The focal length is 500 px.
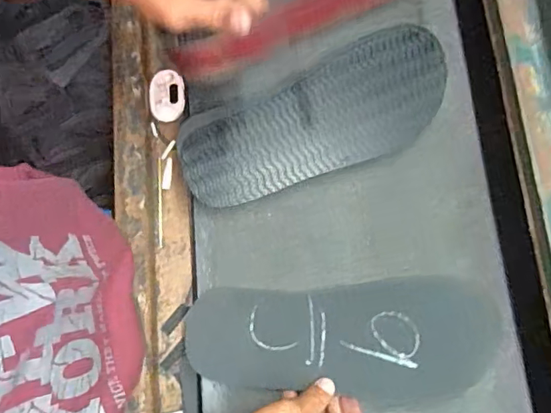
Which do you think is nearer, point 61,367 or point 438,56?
point 61,367

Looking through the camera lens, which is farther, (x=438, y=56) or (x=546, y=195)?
(x=438, y=56)

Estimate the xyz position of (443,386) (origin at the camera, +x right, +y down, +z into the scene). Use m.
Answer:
(0.155, 0.167, 0.473)

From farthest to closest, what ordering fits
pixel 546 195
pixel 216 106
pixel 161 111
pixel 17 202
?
pixel 161 111, pixel 216 106, pixel 546 195, pixel 17 202

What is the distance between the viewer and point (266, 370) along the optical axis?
1.538ft

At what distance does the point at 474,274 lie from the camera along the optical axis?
0.50 metres

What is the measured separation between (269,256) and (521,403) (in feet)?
0.89

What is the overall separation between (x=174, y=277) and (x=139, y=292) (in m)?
0.05

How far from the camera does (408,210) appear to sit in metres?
0.51

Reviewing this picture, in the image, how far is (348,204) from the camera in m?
0.52

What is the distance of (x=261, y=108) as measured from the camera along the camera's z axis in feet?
1.68

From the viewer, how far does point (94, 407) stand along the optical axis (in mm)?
410

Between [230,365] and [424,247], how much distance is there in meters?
0.22

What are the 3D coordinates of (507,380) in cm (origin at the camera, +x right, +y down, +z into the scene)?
(21.6, 16.2, 47.9)

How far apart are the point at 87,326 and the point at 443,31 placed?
1.520 feet

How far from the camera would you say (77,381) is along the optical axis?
0.38 m

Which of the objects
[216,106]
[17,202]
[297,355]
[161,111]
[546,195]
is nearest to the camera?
[17,202]

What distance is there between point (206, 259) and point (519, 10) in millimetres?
366

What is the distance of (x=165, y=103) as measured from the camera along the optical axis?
0.58 m

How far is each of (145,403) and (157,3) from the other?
0.37 meters

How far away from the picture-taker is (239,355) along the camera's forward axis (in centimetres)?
47.5

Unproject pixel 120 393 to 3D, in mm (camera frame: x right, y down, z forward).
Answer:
(-134, 161, 430)
